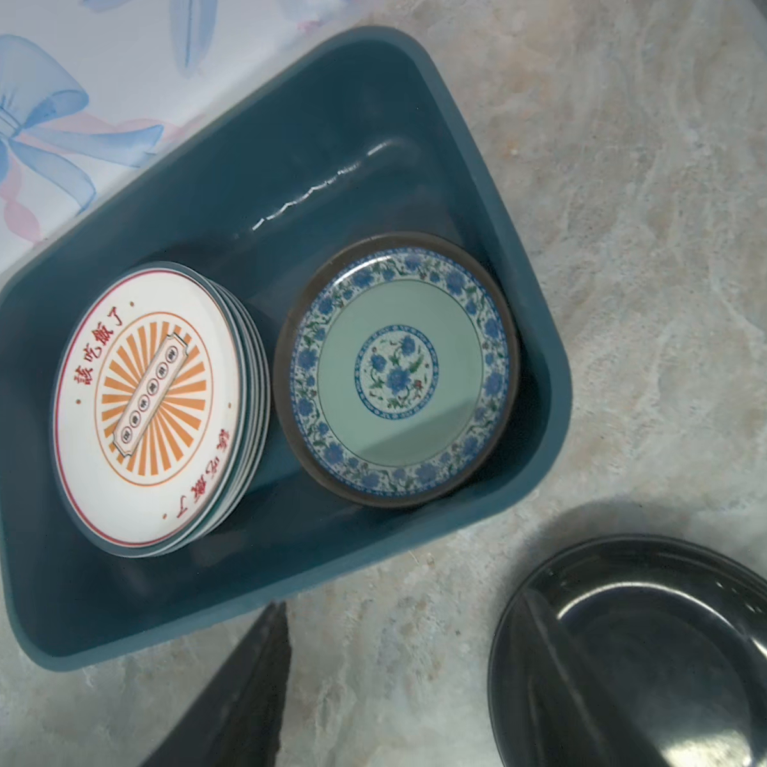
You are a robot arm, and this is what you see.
Carrying the teal flowered plate @ (395, 371) to the black plate @ (674, 664) means a horizontal move to the right in the frame.
the on-screen vertical direction for getting the teal flowered plate @ (395, 371) to the black plate @ (674, 664) is down
